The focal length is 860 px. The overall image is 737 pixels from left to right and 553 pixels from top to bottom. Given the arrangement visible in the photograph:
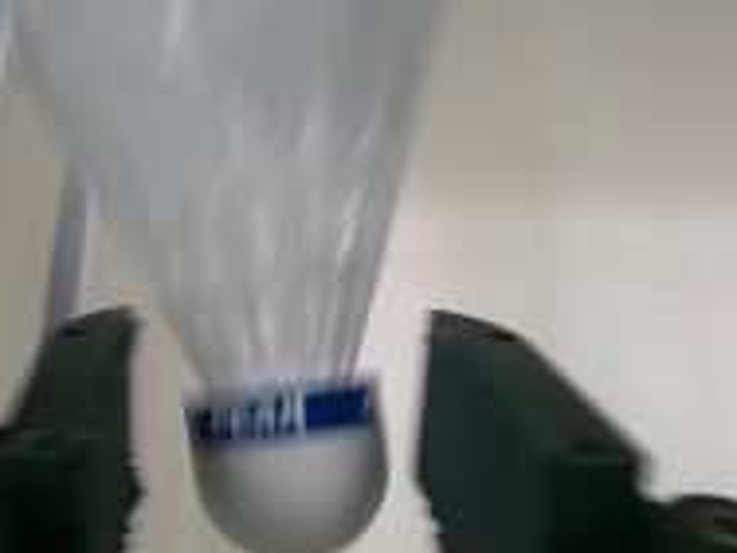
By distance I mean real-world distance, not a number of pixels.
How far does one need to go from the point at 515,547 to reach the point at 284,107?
5.8 centimetres

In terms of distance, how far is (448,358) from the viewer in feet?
0.31

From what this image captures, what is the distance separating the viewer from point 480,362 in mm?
92

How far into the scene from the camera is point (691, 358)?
0.30m

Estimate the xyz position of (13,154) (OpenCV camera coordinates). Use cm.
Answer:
(-6.6, -2.3, 15.1)

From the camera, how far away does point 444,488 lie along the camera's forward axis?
0.308ft

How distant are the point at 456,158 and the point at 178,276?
20.8 centimetres

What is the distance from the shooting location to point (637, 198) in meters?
0.31

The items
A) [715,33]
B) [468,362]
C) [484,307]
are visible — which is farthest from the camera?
[484,307]

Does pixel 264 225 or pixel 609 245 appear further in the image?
pixel 609 245

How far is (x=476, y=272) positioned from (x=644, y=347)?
0.06m

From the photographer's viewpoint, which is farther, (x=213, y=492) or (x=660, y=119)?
(x=660, y=119)

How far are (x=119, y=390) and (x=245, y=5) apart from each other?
2.18 inches

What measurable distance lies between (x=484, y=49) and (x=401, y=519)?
0.462ft

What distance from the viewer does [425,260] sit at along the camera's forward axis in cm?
30.4

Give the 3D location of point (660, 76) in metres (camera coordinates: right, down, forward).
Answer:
(0.083, -0.058, 0.274)

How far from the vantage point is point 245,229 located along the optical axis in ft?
0.33

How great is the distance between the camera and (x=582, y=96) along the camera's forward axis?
278 mm

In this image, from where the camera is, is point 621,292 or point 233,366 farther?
point 621,292

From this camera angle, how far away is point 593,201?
31.3 cm

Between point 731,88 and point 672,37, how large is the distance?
31 mm

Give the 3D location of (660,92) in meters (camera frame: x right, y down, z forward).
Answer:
(0.084, -0.055, 0.279)

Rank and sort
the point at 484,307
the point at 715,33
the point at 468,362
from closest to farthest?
the point at 468,362
the point at 715,33
the point at 484,307
